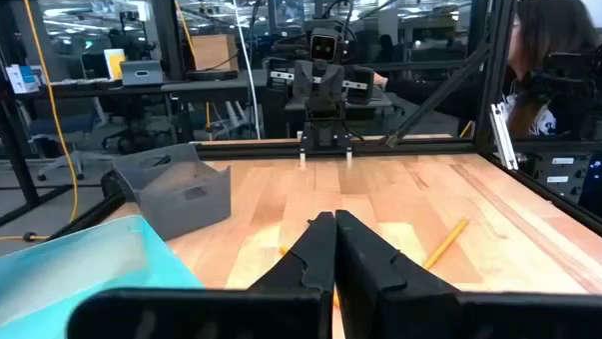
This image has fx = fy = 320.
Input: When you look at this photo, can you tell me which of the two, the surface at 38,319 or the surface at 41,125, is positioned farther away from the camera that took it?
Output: the surface at 41,125
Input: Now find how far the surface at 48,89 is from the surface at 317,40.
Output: 2.17 m
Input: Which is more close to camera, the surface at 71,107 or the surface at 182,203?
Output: the surface at 182,203
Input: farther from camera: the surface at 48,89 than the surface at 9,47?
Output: no
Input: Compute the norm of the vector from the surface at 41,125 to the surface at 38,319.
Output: 3.91 m
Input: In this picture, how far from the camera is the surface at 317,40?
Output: 0.57 m
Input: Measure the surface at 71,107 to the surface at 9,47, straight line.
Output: 0.84 m
